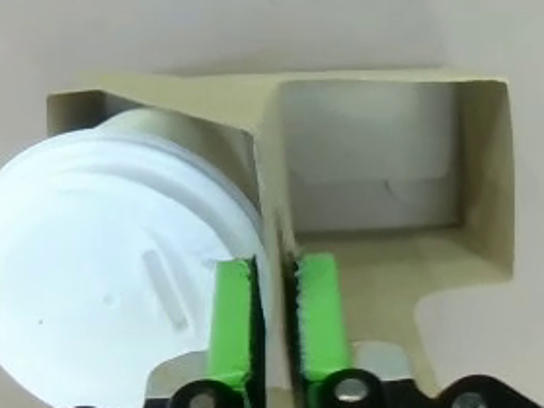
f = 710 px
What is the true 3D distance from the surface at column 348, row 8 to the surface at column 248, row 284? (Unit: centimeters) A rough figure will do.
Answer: Around 23 cm, point to point.
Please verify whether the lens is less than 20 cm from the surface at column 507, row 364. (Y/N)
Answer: N.
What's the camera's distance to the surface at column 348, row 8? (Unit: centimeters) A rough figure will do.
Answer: The surface at column 348, row 8 sits about 34 cm away.
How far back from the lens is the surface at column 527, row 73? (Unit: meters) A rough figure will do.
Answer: Looks like 0.35 m.
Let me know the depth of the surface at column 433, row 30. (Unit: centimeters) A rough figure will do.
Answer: The depth is 34 cm.
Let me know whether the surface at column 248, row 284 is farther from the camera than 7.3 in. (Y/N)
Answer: N.
